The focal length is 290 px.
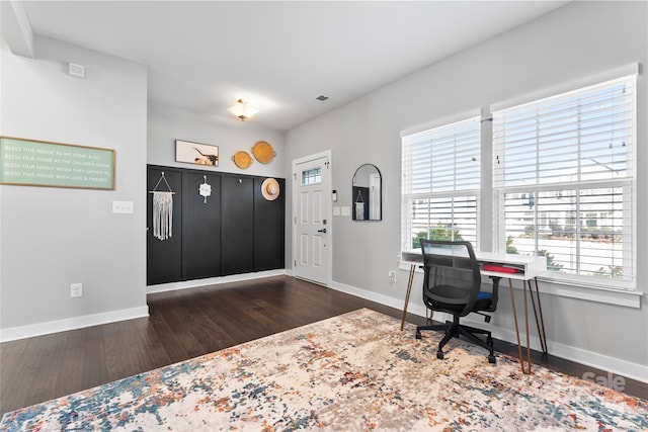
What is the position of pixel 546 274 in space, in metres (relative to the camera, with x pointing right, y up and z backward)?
(1.81, -0.48, -2.34)

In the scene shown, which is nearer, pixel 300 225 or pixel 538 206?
pixel 538 206

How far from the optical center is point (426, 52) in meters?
2.97

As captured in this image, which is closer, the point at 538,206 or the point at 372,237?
the point at 538,206

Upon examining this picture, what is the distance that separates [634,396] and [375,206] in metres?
2.72

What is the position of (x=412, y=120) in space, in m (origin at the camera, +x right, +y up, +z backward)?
(1.05, 1.12, -3.39)

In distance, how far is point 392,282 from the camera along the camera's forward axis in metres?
3.61

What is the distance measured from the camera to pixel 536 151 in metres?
2.45

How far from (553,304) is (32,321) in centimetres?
462

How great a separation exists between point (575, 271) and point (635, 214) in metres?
0.54

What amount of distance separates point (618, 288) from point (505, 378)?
1029mm

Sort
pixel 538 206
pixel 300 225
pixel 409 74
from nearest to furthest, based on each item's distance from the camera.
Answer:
pixel 538 206
pixel 409 74
pixel 300 225

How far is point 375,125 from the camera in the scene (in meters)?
3.86

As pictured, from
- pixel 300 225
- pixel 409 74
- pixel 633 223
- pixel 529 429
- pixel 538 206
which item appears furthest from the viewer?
pixel 300 225

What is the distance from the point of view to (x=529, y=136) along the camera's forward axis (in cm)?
249

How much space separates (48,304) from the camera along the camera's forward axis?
9.12 ft

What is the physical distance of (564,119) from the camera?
2.30m

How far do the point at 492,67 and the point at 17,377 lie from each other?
4550 mm

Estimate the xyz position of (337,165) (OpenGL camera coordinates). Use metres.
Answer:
(0.21, 0.79, -4.48)

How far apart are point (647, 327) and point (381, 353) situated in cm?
179

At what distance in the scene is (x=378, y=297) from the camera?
148 inches

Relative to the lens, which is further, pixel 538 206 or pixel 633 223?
pixel 538 206

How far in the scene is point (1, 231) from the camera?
102 inches
